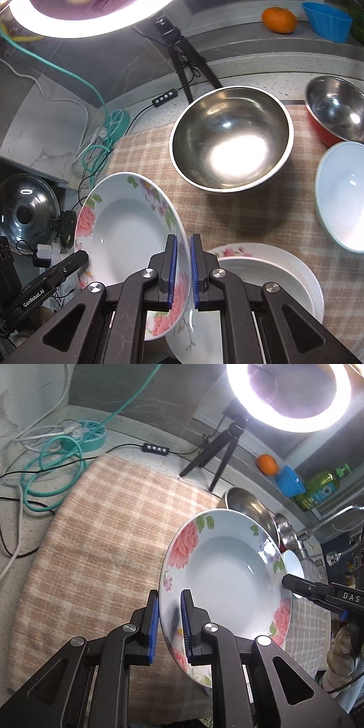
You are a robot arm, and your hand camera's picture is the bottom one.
- How far are the teal power hub at pixel (86, 434) and the tripod at pixel (214, 447) from each other in cm? A rough figure will do. Return JSON.
- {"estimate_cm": 29}
- How much farther from the viewer is the teal power hub at pixel (86, 434) than the floral deep plate at pixel (226, 576) in cm? A rough figure will do. Return JSON.
- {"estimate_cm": 11}
- Could you check which is nearer to the camera, the spot at (59, 455) or the spot at (279, 510)? Return JSON.
- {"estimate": "spot at (59, 455)"}
- Camera-to-spot at (107, 629) range in cm? A rough figure will do. Return JSON.
- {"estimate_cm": 18}
- Which is farther away in this picture, the spot at (220, 532) or the tripod at pixel (214, 447)? Return JSON.
- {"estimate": "tripod at pixel (214, 447)"}
- how far away is the spot at (289, 594) from the camera in this shot
[cm] A rough figure will do. Return JSON.
- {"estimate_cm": 18}
- Which object lies further away from the lens, the spot at (255, 492) or the spot at (283, 599)? Return JSON.
- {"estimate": "spot at (255, 492)"}
